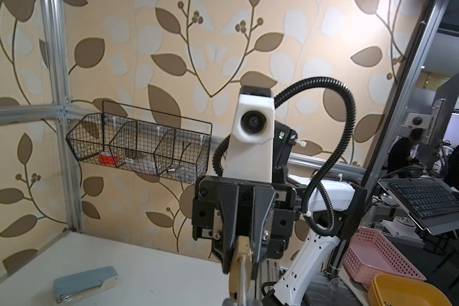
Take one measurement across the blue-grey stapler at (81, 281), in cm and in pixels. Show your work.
True span ≈ 6.8 cm
Endpoints: (78, 273), (87, 297)
Apparent span = √((87 − 78)² + (297 − 273)²) = 26 px
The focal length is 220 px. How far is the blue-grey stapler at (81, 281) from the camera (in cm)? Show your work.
Distance from the camera = focal length × true span ÷ apparent span = 220 × 6.8 ÷ 26 = 57.5 cm
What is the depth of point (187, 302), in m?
0.659
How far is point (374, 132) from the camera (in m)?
0.699
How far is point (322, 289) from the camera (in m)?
0.796
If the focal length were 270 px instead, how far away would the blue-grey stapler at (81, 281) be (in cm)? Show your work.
Distance from the camera = focal length × true span ÷ apparent span = 270 × 6.8 ÷ 26 = 70.6 cm
